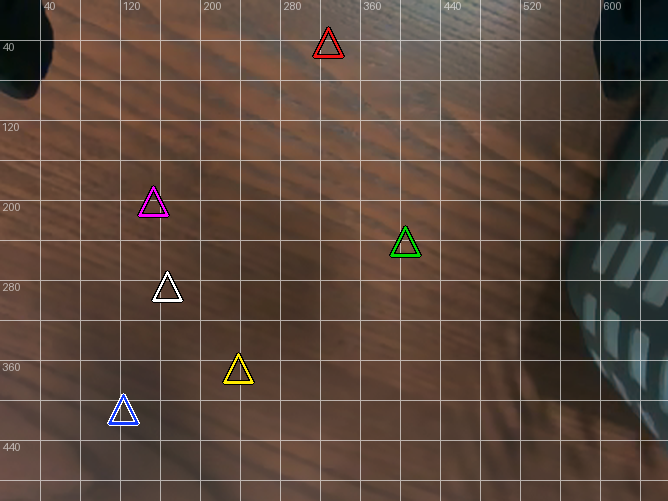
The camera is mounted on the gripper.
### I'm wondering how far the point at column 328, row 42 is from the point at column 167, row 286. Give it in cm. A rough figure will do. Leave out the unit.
14

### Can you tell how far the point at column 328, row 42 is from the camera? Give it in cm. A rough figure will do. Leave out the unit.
26

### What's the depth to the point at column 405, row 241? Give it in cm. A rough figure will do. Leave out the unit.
28

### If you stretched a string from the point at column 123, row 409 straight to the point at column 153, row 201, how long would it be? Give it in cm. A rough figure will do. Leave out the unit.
11

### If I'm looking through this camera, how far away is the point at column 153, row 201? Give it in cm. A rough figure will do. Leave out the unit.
27

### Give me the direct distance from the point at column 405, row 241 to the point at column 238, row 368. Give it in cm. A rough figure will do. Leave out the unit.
11

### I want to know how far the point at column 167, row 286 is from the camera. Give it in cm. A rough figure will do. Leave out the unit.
28

